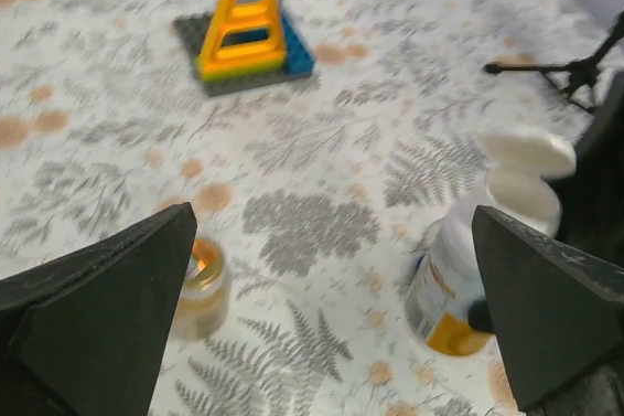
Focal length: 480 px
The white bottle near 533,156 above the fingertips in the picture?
Yes.

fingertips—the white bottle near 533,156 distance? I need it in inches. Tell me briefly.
Close to 4.2 inches.

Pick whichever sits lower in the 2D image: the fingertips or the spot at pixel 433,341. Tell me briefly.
In the 2D image, the spot at pixel 433,341 appears lower than the fingertips.

